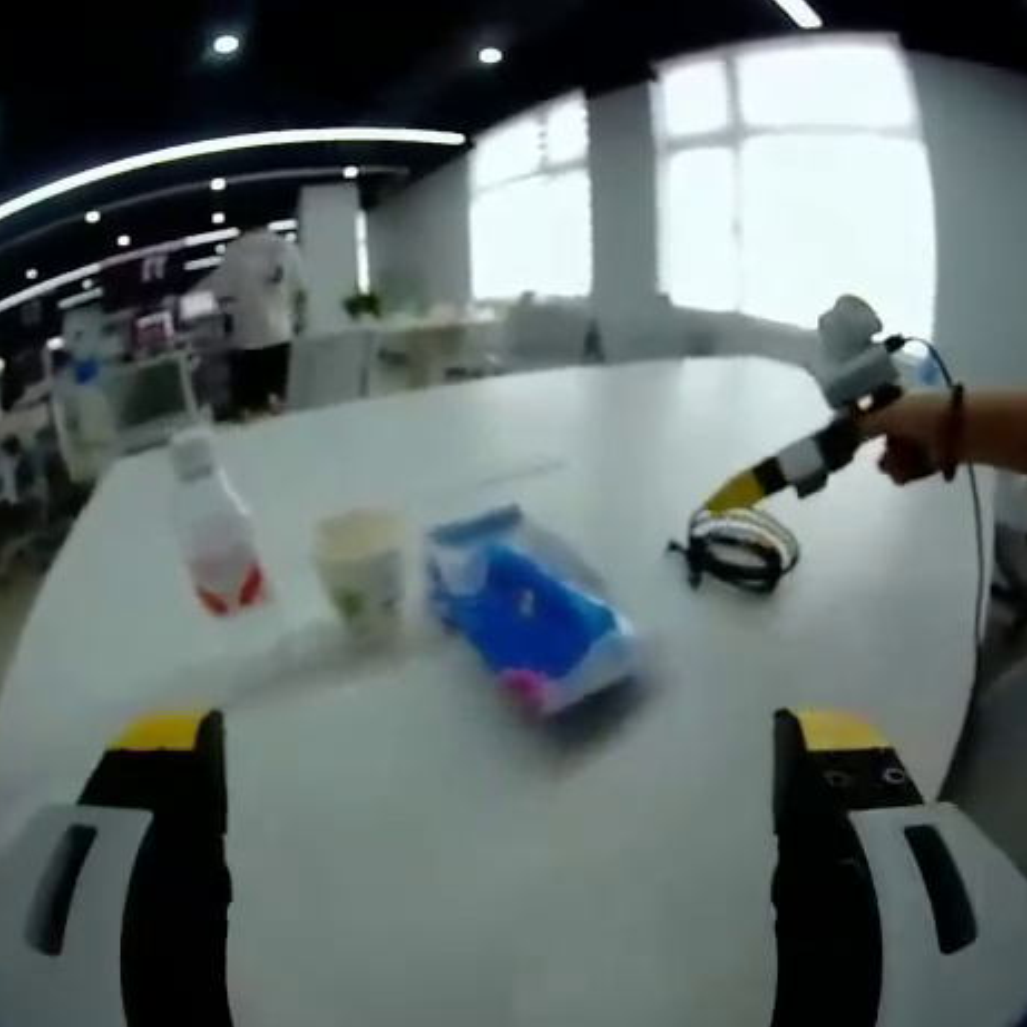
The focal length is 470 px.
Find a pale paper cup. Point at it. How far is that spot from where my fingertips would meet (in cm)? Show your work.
Where the fingertips would meet: pixel (486, 698), depth ≈ 12.4 cm
Pale paper cup: pixel (359, 540), depth ≈ 33.6 cm
Forward = object depth − fingertip depth = 33.6 − 12.4 = 21.2 cm
Right of the fingertips ≈ -9.6 cm
Down from the fingertips ≈ -3.3 cm
Straight-line distance = √(forward² + right² + down²) = √(21.2² + (-9.6)² + (-3.3)²) = 23.5 cm
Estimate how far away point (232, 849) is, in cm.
17.2
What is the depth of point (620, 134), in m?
2.347
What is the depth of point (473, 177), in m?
3.844
